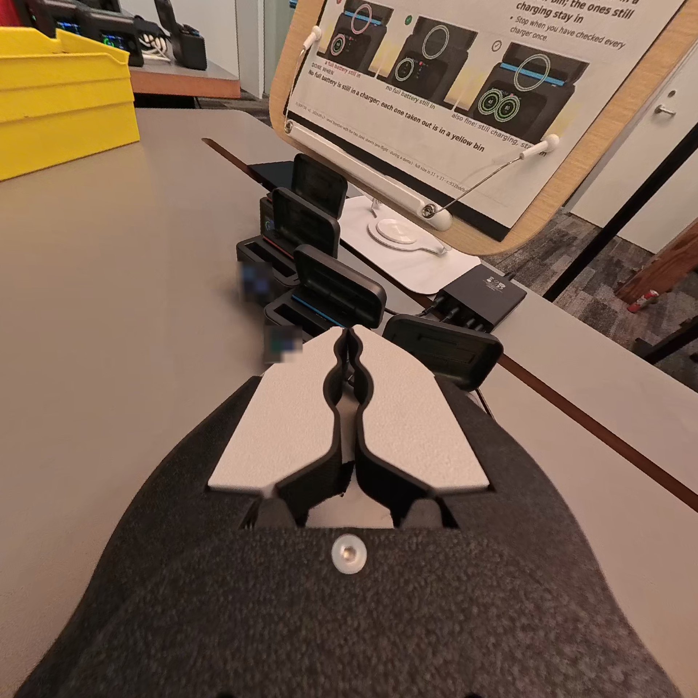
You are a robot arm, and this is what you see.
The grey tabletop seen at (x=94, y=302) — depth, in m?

about 0.248 m

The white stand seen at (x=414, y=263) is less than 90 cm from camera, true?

yes

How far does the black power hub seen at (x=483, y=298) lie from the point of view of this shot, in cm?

about 32.4 cm

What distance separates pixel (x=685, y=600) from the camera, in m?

about 0.191 m

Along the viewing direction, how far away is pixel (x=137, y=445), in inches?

about 7.3 in

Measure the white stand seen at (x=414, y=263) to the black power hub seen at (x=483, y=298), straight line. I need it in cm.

about 10.4 cm

